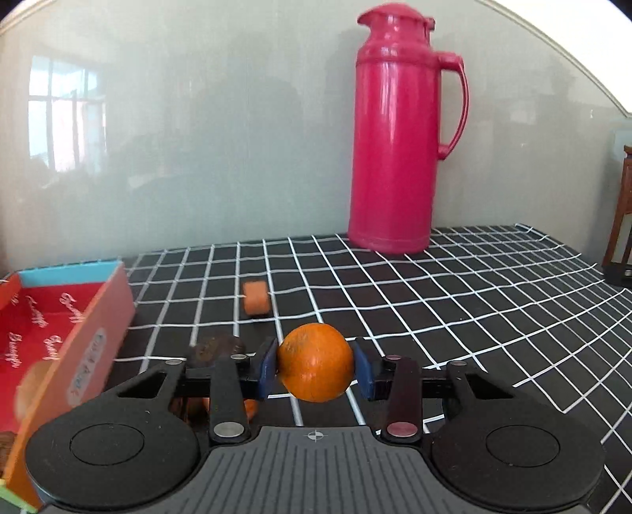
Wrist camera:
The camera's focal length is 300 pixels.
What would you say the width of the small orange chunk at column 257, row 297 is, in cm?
2.5 centimeters.
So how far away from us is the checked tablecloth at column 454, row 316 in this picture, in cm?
27.7 centimeters.
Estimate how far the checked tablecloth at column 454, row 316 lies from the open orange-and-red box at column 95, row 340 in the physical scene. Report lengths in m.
0.326 meters.
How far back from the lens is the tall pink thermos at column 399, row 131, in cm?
35.3 centimeters.
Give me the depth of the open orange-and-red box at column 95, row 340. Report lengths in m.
0.173 meters.
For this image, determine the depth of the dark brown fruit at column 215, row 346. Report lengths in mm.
194 millimeters.
